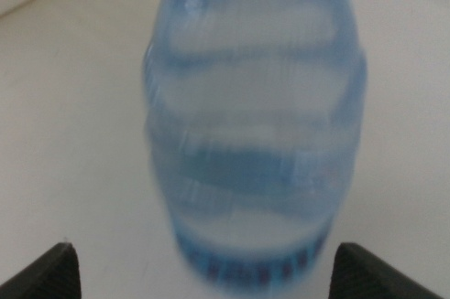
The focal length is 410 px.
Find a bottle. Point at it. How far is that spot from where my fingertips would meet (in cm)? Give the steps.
Where the fingertips would meet: at (203, 278), depth ≈ 11.9 cm
Bottle: at (257, 137), depth ≈ 23.5 cm
Ahead = object depth - fingertip depth = 23.5 - 11.9 = 11.6 cm
Right of the fingertips ≈ 3.8 cm
Down from the fingertips ≈ -4.9 cm
Straight-line distance = √(ahead² + right² + down²) = √(11.6² + 3.8² + (-4.9)²) = 13.2 cm
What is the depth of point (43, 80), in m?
0.282
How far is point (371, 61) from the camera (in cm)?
26.4
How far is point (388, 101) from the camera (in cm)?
24.2
